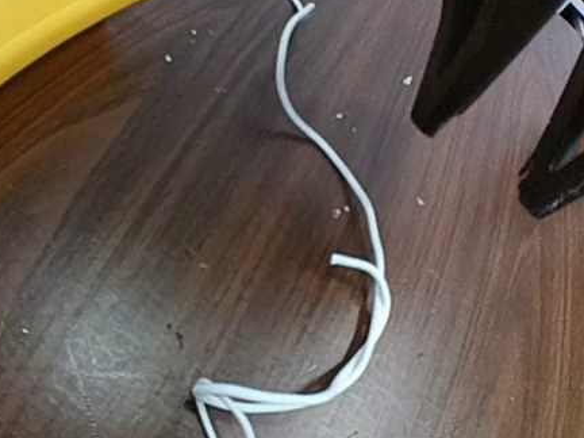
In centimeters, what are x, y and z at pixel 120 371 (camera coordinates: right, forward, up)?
(-4.6, 11.2, -4.1)

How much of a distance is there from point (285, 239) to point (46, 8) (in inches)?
4.25

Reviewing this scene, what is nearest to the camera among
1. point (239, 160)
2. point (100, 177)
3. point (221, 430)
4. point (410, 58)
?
point (221, 430)

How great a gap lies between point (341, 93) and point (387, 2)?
0.111m

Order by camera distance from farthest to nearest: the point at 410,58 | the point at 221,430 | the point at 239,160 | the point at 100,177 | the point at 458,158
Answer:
the point at 410,58 → the point at 458,158 → the point at 239,160 → the point at 100,177 → the point at 221,430

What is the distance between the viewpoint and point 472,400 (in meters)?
0.153

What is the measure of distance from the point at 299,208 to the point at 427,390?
79 mm

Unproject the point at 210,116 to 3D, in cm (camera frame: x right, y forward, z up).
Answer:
(-3.0, 16.4, 3.8)

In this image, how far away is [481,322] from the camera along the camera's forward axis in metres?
0.172

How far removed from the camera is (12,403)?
0.096 m

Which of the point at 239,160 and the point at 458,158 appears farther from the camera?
the point at 458,158

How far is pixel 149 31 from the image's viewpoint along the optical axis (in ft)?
0.569

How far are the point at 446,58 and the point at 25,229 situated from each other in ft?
0.429

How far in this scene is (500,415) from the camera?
0.510ft

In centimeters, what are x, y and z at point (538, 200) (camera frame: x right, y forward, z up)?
(7.8, 12.9, 0.6)

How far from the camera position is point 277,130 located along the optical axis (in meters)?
0.174

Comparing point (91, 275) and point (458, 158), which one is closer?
point (91, 275)

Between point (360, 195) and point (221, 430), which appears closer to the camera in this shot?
point (221, 430)

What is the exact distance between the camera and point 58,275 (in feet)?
0.383

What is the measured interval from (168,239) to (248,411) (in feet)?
0.186

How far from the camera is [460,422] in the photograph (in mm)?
147

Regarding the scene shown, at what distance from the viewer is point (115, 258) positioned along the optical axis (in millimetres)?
126

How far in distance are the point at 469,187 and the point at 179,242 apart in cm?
14.1
